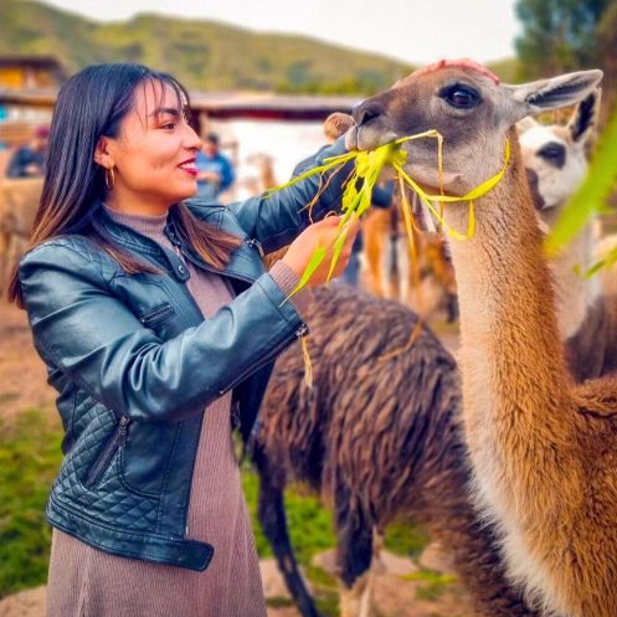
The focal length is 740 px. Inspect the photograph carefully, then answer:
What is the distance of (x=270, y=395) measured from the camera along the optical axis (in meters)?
3.30

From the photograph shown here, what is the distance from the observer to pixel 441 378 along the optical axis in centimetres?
301

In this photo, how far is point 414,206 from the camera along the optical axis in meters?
2.15

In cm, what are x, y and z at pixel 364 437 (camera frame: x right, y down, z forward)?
(22, 51, 297)

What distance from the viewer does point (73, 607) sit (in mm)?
1612

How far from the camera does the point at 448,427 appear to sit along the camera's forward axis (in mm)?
2838

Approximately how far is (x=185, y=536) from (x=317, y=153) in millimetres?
1078

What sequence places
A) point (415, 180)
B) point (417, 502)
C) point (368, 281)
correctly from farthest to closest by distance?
1. point (368, 281)
2. point (417, 502)
3. point (415, 180)

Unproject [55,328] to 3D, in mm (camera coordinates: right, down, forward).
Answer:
(-481, 38, 1408)

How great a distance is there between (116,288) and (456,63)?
121 cm

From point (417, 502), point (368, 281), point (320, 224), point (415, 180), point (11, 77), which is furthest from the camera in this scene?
point (11, 77)

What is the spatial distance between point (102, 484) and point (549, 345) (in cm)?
118

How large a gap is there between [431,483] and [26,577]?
210 centimetres

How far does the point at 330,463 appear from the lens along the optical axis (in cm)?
310

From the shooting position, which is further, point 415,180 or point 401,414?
point 401,414

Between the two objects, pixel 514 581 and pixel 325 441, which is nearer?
pixel 514 581

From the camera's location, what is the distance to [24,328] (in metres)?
8.33

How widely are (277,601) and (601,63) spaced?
31.4m

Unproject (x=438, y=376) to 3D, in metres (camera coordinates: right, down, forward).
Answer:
(0.53, 0.28, 3.01)

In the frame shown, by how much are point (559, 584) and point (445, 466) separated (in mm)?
950

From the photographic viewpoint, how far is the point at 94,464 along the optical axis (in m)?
1.56

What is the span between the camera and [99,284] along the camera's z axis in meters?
1.46

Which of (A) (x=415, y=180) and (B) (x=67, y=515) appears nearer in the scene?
(B) (x=67, y=515)
